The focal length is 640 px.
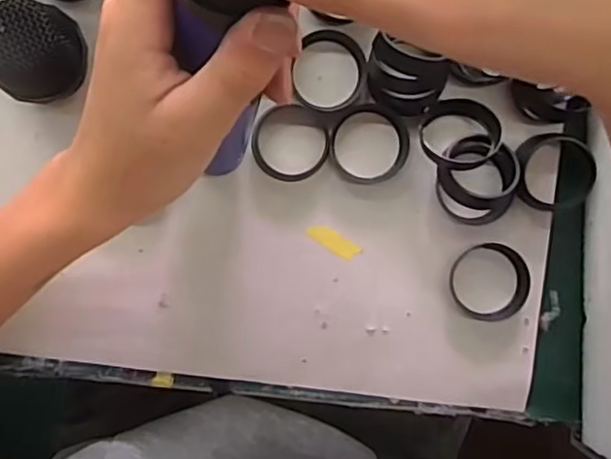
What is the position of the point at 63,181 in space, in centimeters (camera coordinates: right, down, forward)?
(-9.9, -2.0, 25.8)

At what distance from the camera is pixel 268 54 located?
205mm

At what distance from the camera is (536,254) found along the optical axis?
0.370 meters

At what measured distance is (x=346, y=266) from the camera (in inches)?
14.34

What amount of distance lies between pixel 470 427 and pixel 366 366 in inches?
11.16

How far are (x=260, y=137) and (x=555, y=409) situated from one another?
0.766 ft

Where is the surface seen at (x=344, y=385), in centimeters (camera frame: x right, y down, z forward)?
(2.2, 8.9, 36.7)

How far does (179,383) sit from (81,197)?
145 millimetres

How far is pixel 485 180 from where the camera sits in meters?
0.371

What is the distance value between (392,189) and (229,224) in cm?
9.5

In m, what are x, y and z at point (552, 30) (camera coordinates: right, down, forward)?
(0.065, -0.052, 0.168)

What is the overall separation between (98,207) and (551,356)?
27.1cm

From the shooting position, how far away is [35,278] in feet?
0.892

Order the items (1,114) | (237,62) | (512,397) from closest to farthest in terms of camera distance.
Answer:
1. (237,62)
2. (1,114)
3. (512,397)

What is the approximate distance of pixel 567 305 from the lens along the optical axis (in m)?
0.376

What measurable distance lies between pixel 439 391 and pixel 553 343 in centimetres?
7.3

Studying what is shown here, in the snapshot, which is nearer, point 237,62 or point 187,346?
point 237,62

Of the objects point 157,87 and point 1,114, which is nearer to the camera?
point 157,87

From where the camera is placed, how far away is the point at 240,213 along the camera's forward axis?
1.173ft

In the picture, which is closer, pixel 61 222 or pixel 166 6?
pixel 166 6

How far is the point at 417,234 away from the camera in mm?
367

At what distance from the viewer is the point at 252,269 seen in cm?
35.9

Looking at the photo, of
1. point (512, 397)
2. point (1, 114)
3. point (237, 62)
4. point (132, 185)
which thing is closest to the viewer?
point (237, 62)
